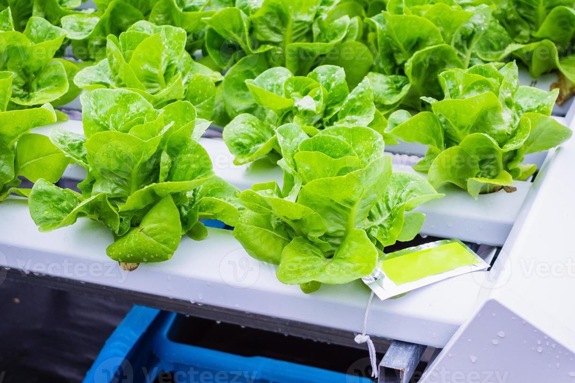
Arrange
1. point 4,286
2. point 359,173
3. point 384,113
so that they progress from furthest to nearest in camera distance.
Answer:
point 4,286 → point 384,113 → point 359,173

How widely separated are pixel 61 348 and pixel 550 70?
1.16 metres

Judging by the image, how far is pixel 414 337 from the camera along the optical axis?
1.91ft

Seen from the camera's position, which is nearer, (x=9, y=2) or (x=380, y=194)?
(x=380, y=194)

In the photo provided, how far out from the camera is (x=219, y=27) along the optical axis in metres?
0.88

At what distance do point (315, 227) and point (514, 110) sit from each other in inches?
12.5

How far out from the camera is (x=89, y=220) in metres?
0.70

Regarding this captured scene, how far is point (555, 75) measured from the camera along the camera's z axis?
38.5 inches

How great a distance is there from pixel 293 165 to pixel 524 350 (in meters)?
0.26

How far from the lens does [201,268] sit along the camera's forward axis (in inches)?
25.2

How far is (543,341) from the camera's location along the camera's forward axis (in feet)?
1.69

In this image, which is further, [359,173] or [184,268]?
[184,268]

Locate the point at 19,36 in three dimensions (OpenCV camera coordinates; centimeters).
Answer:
(-38, -22, 82)

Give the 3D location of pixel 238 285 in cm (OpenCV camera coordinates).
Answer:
(-5, 10, 62)

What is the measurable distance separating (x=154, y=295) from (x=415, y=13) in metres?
0.54

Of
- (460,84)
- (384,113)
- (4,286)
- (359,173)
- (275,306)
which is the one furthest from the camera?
(4,286)

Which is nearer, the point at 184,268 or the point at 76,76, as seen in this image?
the point at 184,268

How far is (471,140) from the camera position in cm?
68

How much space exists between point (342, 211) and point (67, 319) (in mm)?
1081

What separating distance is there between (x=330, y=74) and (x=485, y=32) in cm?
32

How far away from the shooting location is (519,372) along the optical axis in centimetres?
54

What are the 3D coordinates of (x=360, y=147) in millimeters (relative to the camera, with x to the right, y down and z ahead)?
(74, -45, 609)

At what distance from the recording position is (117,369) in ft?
3.32
